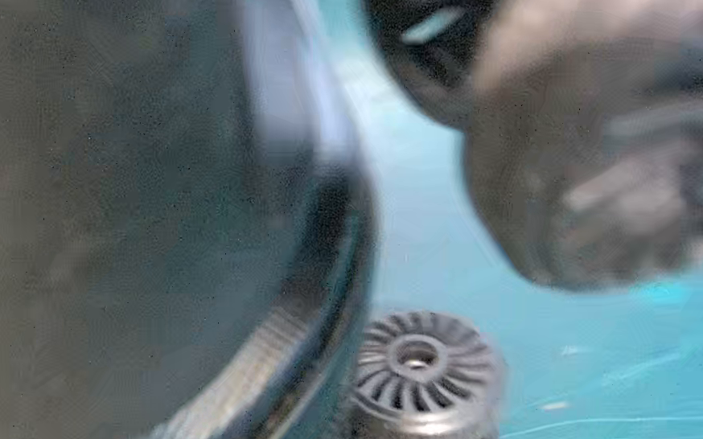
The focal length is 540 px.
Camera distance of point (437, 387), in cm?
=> 14.1 cm
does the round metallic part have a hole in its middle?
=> yes, there's a hole right in its center.
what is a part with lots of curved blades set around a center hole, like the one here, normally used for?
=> moving air or fluid as it spins
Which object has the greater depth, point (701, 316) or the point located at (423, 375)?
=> Point (701, 316)
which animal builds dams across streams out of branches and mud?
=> beavers build dams out of branches and mud.
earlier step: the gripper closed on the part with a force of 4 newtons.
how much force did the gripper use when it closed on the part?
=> 4 newtons
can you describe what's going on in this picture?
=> it's a blurry close-up of a blue-green surface with a round, grey metallic part sitting near the bottom. a big dark curved shape fills the left side, and another dark, rounded shape pokes in from the upper right.
